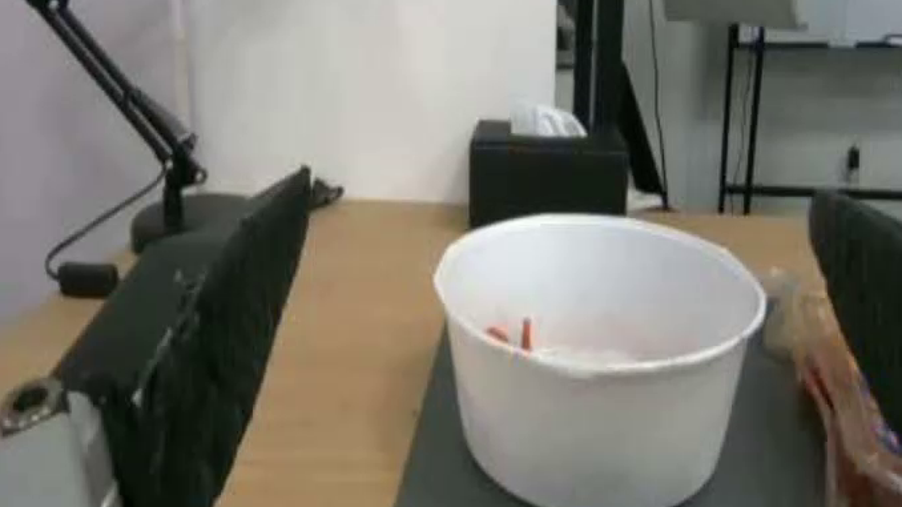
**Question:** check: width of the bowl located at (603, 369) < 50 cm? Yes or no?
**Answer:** yes

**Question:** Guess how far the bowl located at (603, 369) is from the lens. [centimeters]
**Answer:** 36.5

